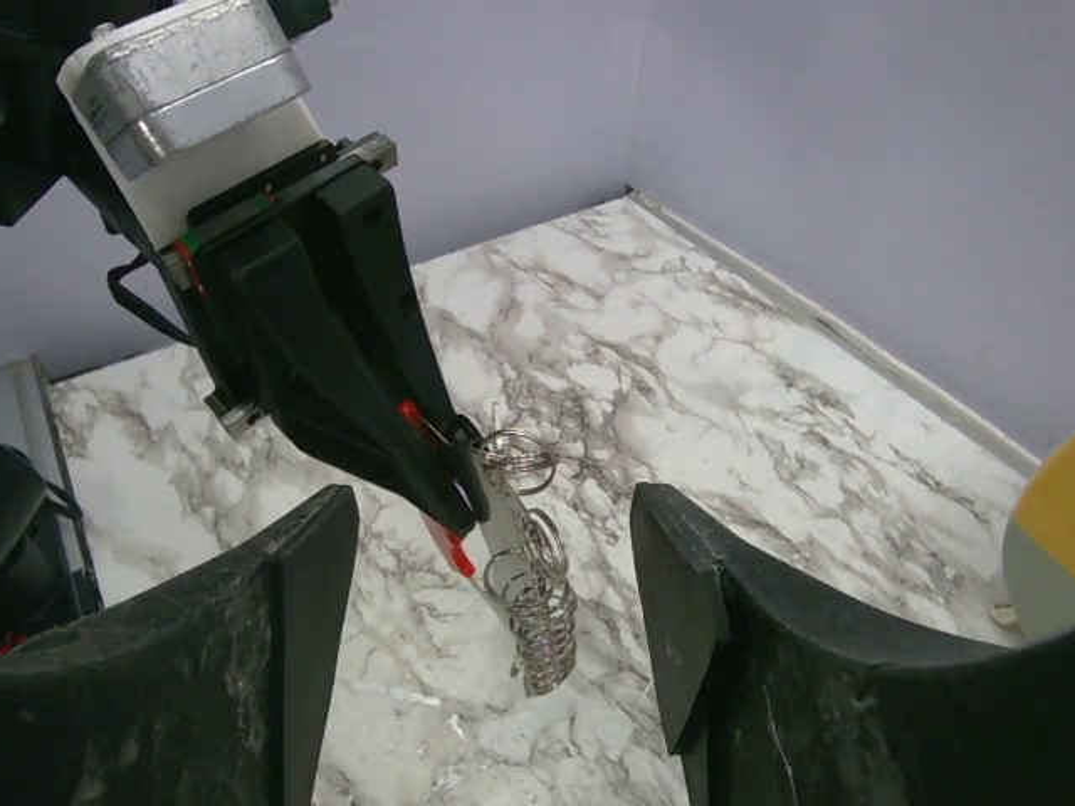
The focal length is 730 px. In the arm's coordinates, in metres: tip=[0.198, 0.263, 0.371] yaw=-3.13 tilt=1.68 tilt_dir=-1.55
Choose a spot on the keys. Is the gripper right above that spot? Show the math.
Keys: at (534, 605)
Spot straight below the gripper: below the picture
Error right in the picture ≈ 0.011 m
Error up in the picture ≈ 0.030 m
Picture right, in the arm's axes = (cos(yaw), sin(yaw)) = (cos(-3.13), sin(-3.13)) = (-1.000, -0.012)
Picture up, in the arm's axes = (-sin(yaw), cos(yaw)) = (0.012, -1.000)
Move = error right · picture right + error up · picture up = 0.011 · (-1.000, -0.012) + 0.030 · (0.012, -1.000) = (-0.011, -0.030) m
Target = tip + move = (0.198, 0.263) + (-0.011, -0.030) = (0.187, 0.233) m
Length of the move = √((-0.011)² + (-0.030)²) = 0.032 m
Lined up (within 0.02 m)? 0.032 ≥ 0.02, so no
